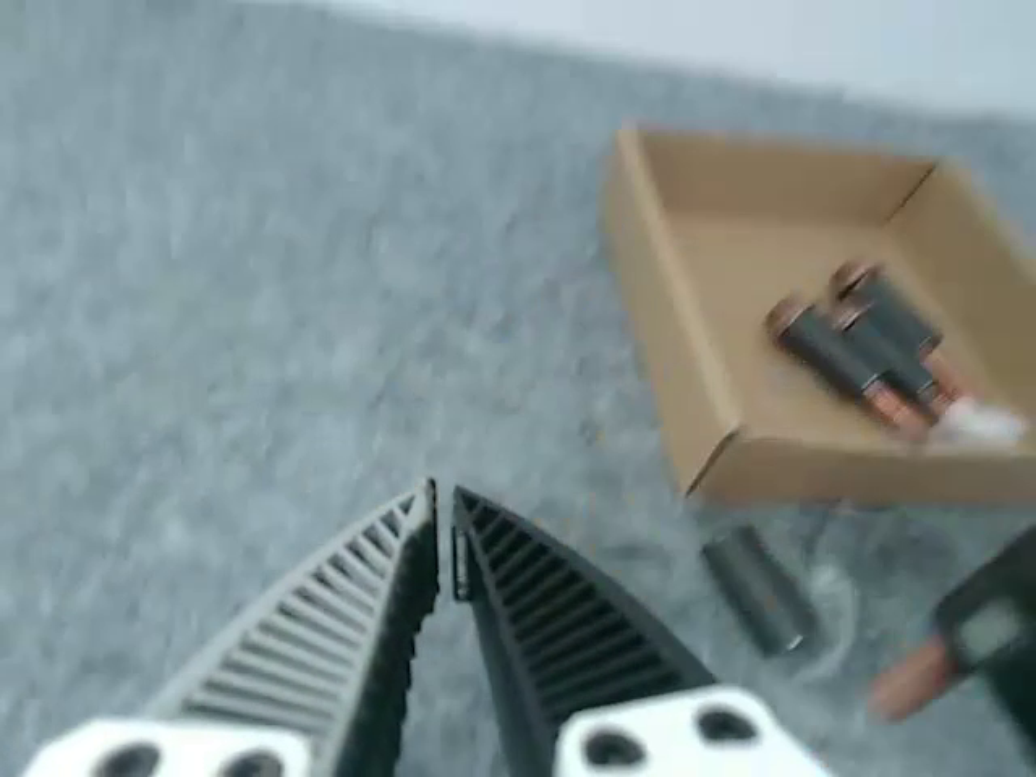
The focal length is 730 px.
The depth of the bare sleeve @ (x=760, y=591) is 19.7 cm.
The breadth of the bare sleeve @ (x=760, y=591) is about 1.9 cm.
